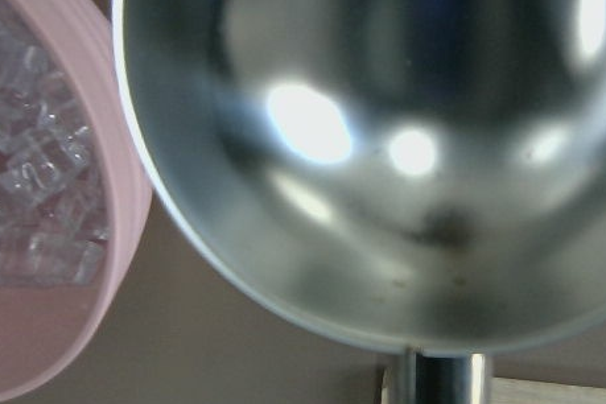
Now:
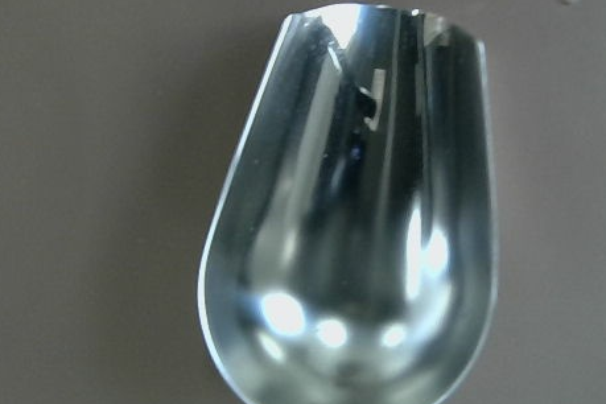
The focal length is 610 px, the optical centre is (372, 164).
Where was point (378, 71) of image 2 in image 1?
out of view
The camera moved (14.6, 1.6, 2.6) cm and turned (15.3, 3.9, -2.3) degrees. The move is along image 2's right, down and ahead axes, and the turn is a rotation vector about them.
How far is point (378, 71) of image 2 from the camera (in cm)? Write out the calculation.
Match in image 1: out of view, so can't triangulate
Depth by eye ≈ 22.7 cm
